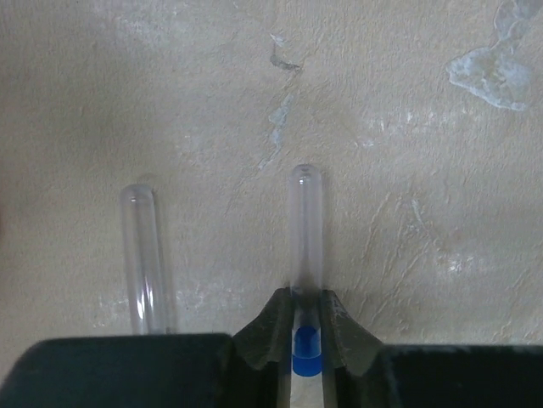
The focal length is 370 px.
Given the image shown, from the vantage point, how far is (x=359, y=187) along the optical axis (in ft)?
0.464

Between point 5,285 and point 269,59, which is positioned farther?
point 5,285

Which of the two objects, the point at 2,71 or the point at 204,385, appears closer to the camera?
the point at 204,385

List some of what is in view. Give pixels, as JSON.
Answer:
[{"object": "clear tube", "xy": [305, 221]}]

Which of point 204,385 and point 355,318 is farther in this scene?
point 355,318

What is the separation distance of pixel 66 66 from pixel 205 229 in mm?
81

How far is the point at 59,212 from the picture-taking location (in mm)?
159

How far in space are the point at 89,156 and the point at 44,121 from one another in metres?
0.021

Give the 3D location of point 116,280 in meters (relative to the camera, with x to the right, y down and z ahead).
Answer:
(-0.064, 0.032, 0.161)

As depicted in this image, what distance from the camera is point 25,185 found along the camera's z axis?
0.522 feet

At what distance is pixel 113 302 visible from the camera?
163mm

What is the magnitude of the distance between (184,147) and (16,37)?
2.89 inches

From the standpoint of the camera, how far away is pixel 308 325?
150 mm

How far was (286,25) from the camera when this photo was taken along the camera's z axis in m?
0.135

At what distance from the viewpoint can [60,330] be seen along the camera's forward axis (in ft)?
0.554

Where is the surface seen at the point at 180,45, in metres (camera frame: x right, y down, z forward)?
(-0.033, -0.059, 0.142)

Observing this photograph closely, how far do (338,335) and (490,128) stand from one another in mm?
99

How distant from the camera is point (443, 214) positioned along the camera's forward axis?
0.139m
